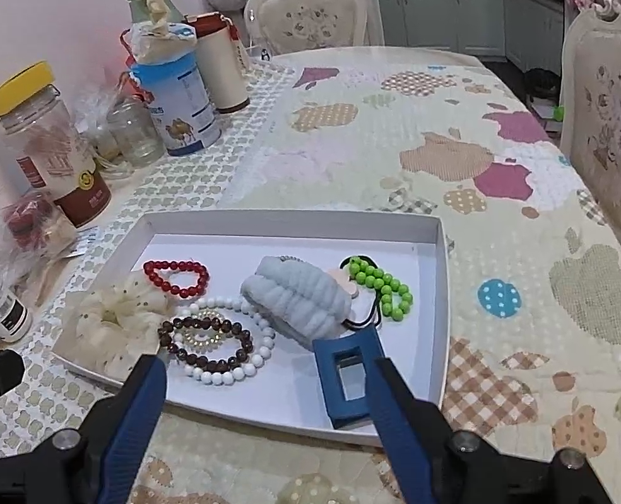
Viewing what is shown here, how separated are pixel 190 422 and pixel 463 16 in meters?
3.457

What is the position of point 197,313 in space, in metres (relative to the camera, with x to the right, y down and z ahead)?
(-0.104, 0.057, 0.344)

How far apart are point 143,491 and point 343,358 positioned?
185 millimetres

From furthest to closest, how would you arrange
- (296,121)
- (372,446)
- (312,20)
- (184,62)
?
(312,20) > (296,121) > (184,62) > (372,446)

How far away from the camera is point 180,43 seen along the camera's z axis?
472mm

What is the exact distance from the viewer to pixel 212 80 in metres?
0.641

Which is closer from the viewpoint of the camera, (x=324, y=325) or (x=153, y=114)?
(x=324, y=325)

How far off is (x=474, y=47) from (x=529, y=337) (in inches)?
132.58

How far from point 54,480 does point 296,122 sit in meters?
0.612

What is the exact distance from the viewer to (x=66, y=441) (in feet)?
0.226

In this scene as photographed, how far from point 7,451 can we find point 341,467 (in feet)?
1.035

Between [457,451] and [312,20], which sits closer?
[457,451]

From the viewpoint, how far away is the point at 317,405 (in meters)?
0.268

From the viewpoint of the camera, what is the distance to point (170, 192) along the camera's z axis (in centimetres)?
52.1

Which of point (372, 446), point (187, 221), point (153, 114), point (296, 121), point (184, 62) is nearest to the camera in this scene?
point (372, 446)

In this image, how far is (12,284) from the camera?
39.1 cm

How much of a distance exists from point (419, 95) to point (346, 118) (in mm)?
154

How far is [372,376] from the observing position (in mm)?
119

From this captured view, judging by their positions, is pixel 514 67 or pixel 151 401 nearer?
pixel 151 401

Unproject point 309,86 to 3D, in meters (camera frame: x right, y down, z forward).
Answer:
(0.005, -0.332, 0.729)

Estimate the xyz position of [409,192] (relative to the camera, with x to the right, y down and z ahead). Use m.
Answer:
(0.115, -0.069, 0.432)

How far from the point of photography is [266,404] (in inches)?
10.76

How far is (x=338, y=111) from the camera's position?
61.8cm
